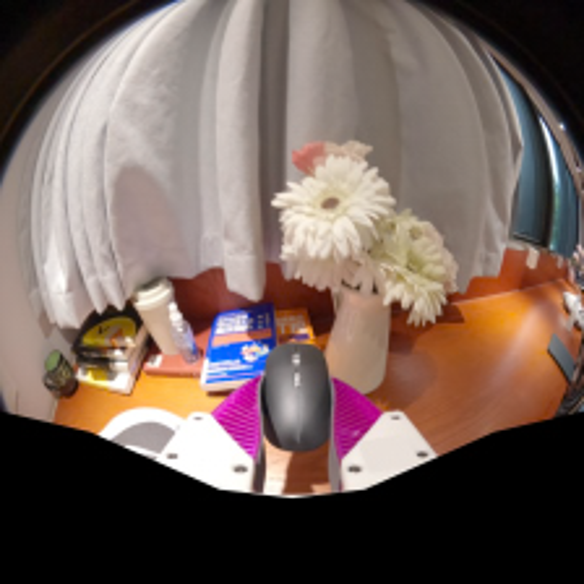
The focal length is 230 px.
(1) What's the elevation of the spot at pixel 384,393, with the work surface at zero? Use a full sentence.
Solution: Relative to the work surface, the height of the spot at pixel 384,393 is 0.0 inches.
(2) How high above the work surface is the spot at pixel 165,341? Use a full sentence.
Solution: Measured up from the work surface, the spot at pixel 165,341 is at 2.7 inches.
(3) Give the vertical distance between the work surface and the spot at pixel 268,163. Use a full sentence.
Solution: The spot at pixel 268,163 is 14.7 inches above the work surface.
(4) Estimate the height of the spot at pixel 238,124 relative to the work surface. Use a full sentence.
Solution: Relative to the work surface, the height of the spot at pixel 238,124 is 16.8 inches.
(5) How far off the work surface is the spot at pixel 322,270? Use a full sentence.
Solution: Measured up from the work surface, the spot at pixel 322,270 is at 9.9 inches.
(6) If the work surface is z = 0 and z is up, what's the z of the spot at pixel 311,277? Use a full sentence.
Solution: The spot at pixel 311,277 is 9.5 inches above the work surface.
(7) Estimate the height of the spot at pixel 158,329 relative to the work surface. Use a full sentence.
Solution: The spot at pixel 158,329 is 4.0 inches above the work surface.
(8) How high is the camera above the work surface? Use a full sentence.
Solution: The lens's height over the work surface is 14.4 inches.
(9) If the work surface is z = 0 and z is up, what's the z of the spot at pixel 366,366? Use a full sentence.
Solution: Relative to the work surface, the height of the spot at pixel 366,366 is 2.8 inches.
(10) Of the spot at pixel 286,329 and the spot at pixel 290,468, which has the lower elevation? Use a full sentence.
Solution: The one that's lower is the spot at pixel 290,468.
